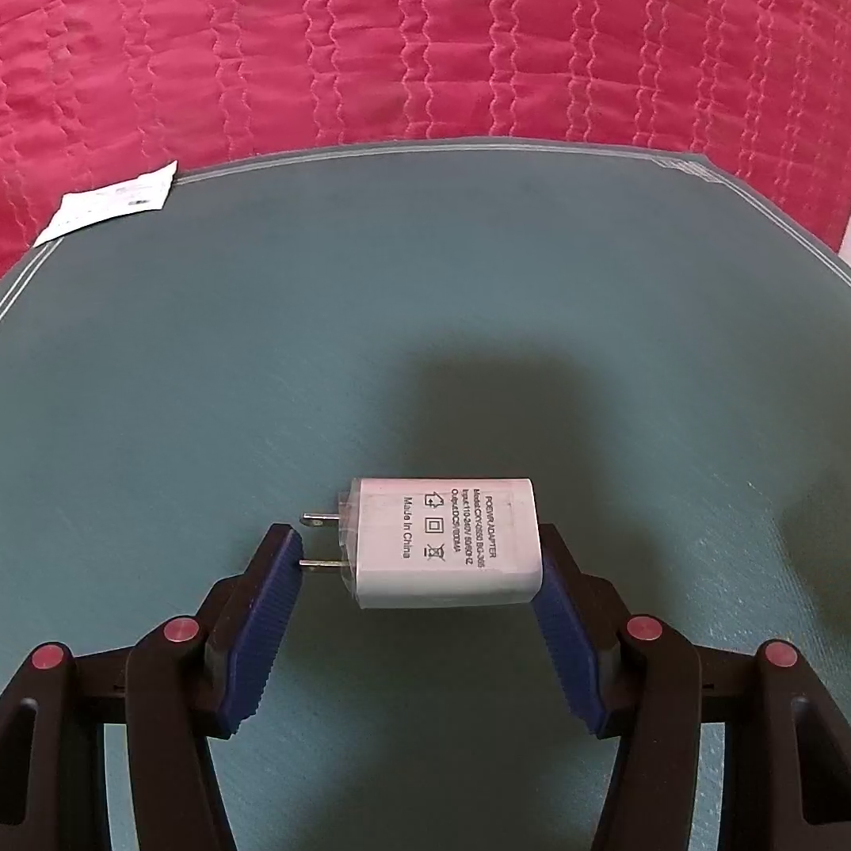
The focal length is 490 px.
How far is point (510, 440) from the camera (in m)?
0.187
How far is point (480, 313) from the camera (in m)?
0.246
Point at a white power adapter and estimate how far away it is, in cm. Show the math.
Location: (442, 543)
Endpoints: (339, 542), (539, 542)
Size in the image = 539 - 339 = 200 px
Real size ≈ 4.7 cm
Depth = focal length * real size / size in the image = 490 * 4.7 / 200 = 11.5 cm
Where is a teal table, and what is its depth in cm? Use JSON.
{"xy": [335, 325], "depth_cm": 24.0}
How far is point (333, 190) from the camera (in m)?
0.368
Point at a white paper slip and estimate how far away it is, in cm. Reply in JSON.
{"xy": [113, 206], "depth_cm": 37.7}
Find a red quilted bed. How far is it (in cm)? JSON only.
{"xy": [375, 8], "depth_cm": 38.7}
